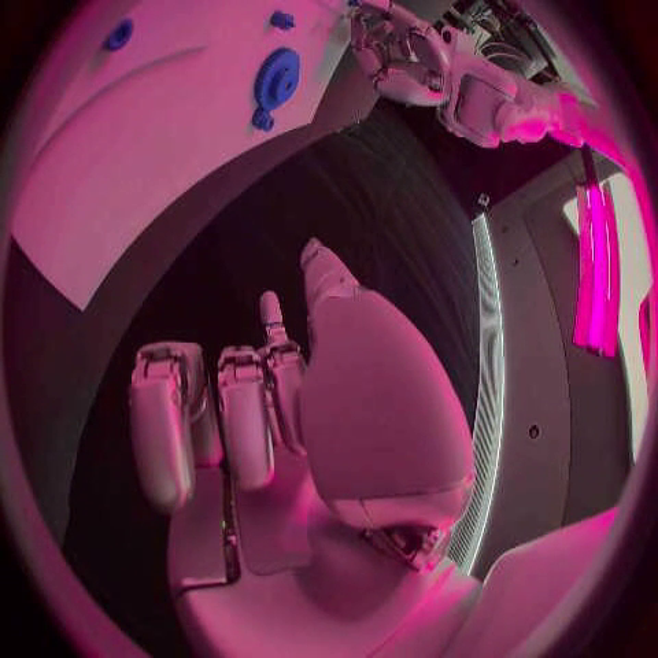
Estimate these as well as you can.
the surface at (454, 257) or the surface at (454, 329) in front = the surface at (454, 329)
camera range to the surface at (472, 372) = 1.3 m
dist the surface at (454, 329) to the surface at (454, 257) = 0.6 m
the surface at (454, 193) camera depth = 1.9 m
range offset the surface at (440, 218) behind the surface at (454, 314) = 0.2 m
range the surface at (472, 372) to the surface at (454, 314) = 0.5 m
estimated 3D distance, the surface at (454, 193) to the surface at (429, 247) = 1.6 m
